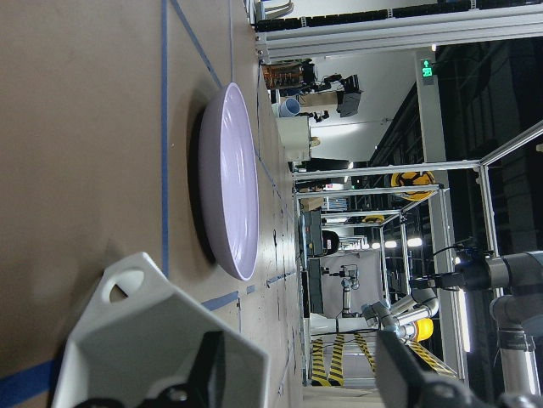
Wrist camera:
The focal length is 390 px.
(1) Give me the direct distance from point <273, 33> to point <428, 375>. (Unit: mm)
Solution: 743 millimeters.
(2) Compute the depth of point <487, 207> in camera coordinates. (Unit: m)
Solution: 1.734 meters.
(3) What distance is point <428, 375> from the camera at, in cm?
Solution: 12.0 centimeters.
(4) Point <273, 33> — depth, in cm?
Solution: 75.7 centimeters.
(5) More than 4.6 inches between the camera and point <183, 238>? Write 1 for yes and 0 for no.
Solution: 1
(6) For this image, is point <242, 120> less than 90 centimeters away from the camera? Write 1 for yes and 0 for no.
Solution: 1
